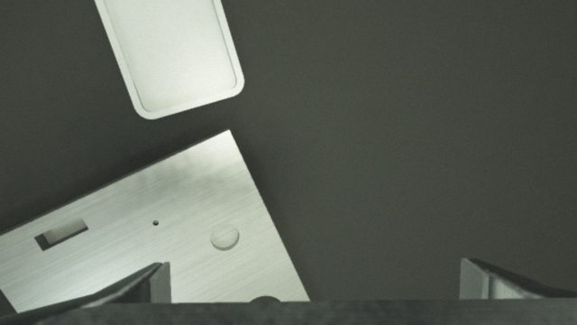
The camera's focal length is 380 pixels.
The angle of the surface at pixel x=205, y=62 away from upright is 90°.
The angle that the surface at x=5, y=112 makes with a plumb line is 90°.
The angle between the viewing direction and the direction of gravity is 18°.
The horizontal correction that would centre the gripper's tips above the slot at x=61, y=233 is 13cm.
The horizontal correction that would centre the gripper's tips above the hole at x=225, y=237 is 5cm.
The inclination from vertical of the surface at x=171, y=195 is 90°.
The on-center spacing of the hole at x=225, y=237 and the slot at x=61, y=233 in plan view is 12cm.
